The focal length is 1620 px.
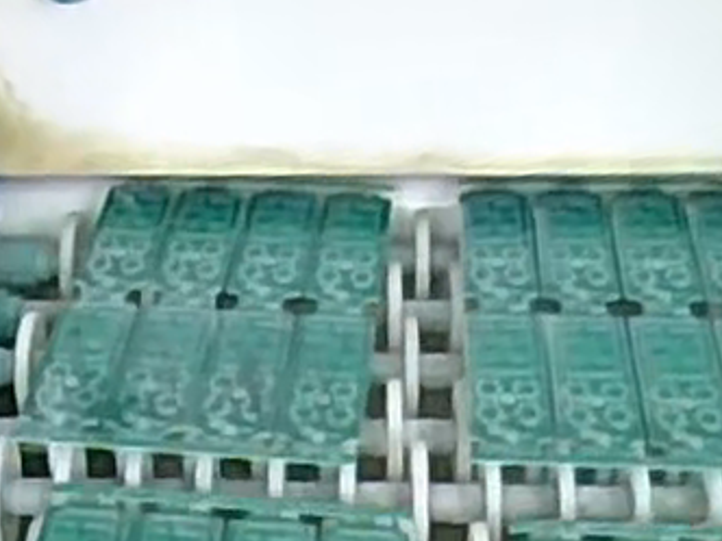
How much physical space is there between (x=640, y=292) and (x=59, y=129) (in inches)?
9.30

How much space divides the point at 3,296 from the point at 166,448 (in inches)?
5.37

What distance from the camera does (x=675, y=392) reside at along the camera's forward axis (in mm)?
573

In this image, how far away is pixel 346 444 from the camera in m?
0.549

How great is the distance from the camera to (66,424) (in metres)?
0.555

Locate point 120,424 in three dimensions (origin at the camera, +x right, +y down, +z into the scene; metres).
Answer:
(-0.084, 0.054, 0.557)

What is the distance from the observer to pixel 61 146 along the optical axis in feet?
2.135

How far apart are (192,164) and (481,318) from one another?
0.138 meters

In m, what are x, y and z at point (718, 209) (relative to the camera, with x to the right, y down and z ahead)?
(0.143, -0.024, 0.667)

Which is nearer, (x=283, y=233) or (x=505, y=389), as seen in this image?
(x=505, y=389)

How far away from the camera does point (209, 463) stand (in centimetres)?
54.6

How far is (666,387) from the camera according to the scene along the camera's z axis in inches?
22.67

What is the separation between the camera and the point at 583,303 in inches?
24.26

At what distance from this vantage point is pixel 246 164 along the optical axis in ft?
2.156

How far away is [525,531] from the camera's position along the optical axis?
520 mm

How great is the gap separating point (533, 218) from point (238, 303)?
0.128 meters

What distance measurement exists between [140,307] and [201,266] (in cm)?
3.5

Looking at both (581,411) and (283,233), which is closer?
(581,411)

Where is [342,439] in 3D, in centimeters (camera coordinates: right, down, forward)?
(-0.6, 5.8, 55.0)

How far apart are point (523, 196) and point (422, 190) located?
0.042m
